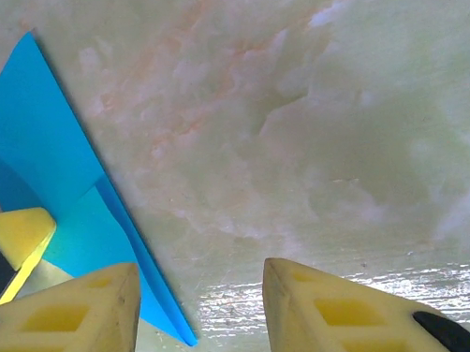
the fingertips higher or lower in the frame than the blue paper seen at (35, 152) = lower
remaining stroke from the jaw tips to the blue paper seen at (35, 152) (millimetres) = 134
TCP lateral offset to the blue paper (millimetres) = left by 102
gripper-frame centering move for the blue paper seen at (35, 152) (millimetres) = left by 102 / down by 33
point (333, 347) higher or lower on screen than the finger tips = lower
